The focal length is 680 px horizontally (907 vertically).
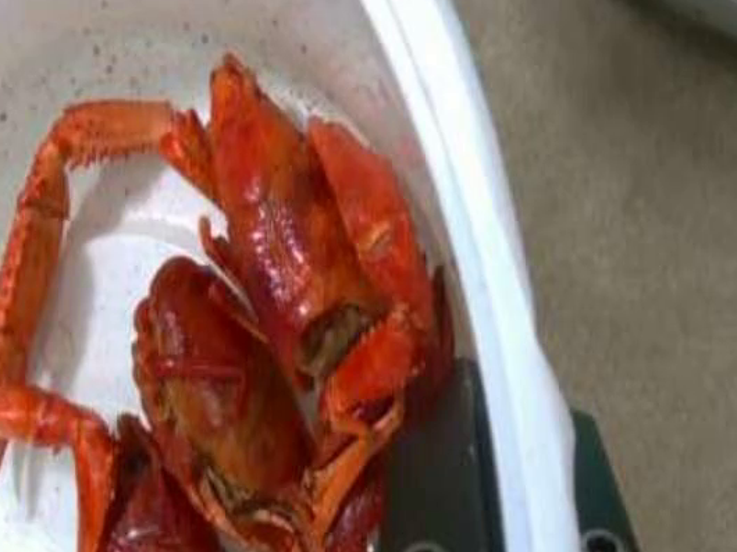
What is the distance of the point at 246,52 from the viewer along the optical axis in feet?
0.628

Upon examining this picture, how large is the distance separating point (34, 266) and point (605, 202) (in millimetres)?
575

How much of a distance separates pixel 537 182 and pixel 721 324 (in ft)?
0.689

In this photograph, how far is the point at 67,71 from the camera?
0.211 m

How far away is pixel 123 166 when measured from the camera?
20.7 cm

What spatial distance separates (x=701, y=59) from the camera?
2.093ft

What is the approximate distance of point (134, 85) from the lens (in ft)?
0.679

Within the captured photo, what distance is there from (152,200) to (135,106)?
0.80 inches

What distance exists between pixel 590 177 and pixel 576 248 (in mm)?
56

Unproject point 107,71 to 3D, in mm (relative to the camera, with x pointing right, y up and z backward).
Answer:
(-76, 44, -208)

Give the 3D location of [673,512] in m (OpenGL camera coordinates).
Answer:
(0.296, -0.172, -0.622)

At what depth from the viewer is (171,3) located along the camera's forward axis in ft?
0.630

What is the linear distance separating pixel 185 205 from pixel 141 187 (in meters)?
0.017

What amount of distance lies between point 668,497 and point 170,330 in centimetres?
58.5

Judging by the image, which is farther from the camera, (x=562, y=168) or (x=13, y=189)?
(x=562, y=168)

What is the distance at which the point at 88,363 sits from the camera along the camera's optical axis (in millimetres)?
205

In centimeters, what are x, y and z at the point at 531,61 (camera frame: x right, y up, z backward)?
(17.4, 16.9, -71.8)

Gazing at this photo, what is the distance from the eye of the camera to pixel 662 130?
650 mm

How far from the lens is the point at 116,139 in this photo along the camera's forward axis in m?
0.201

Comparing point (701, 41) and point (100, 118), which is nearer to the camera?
point (100, 118)
